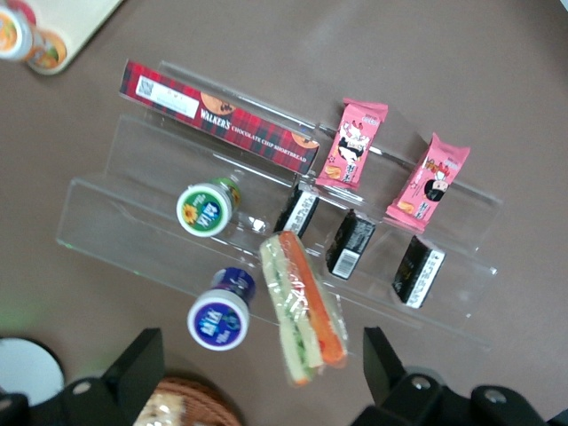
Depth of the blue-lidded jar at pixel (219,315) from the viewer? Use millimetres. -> Somewhere near 311 mm.
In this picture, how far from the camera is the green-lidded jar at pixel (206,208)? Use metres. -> The depth is 0.353 m.
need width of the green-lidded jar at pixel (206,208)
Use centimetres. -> Roughly 5.4 cm.
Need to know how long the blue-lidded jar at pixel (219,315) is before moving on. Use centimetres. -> About 8.9 cm, I think.
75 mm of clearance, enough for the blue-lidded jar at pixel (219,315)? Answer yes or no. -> Yes
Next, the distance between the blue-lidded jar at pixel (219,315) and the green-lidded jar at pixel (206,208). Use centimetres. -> Somewhere around 10.9 cm.
